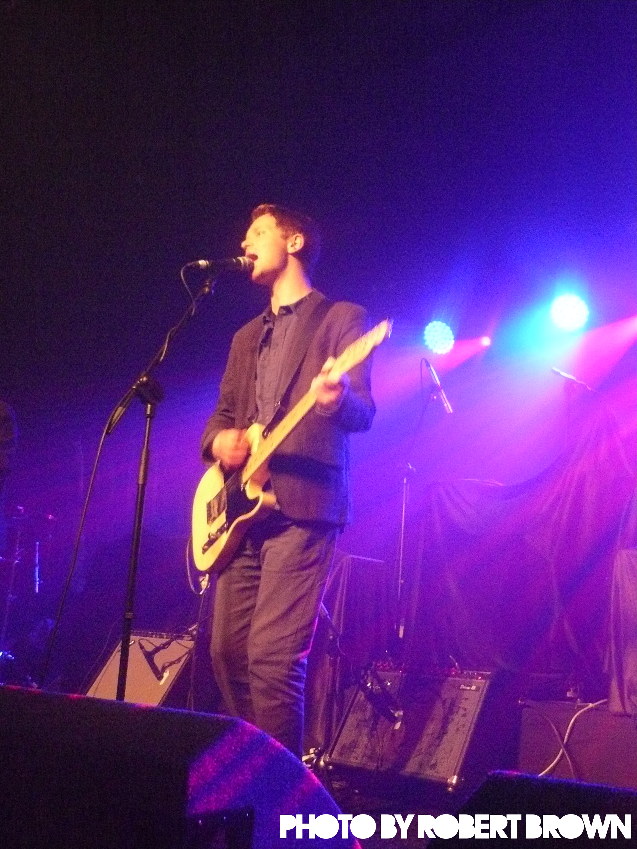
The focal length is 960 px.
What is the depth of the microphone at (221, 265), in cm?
289.5
